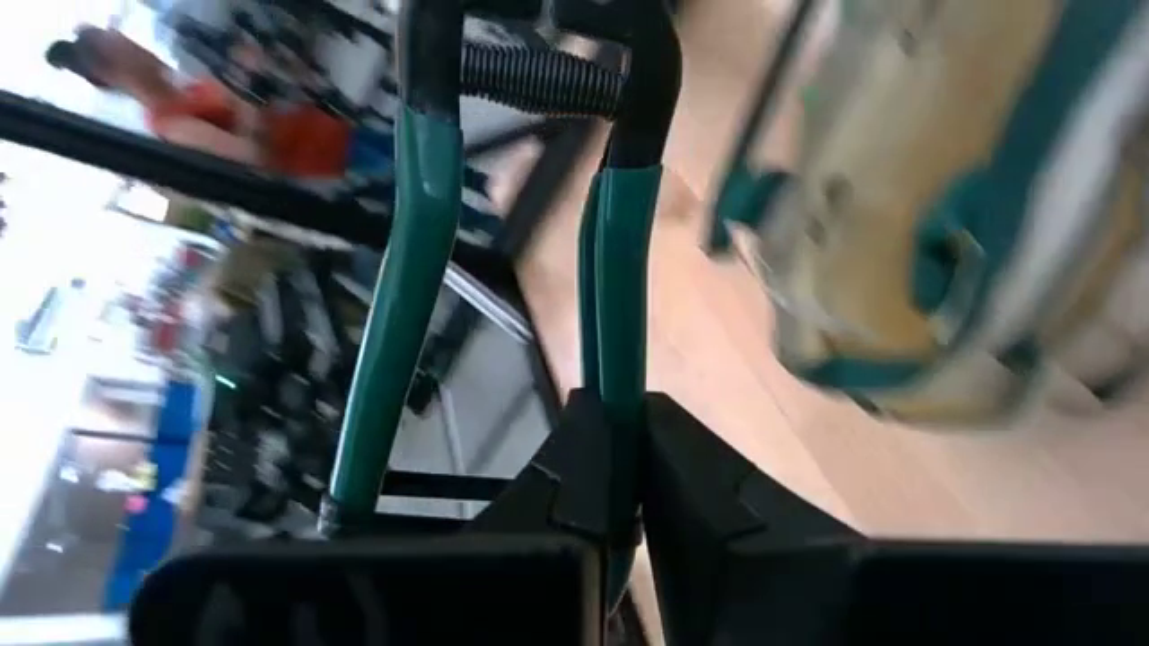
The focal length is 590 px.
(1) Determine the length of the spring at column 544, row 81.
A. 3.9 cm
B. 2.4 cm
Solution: B.
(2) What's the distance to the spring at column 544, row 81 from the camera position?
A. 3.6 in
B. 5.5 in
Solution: A.
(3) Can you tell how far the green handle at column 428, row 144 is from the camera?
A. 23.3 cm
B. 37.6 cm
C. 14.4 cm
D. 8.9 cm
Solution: D.
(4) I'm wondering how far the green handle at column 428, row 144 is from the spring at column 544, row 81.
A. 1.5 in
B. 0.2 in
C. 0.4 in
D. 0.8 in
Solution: D.
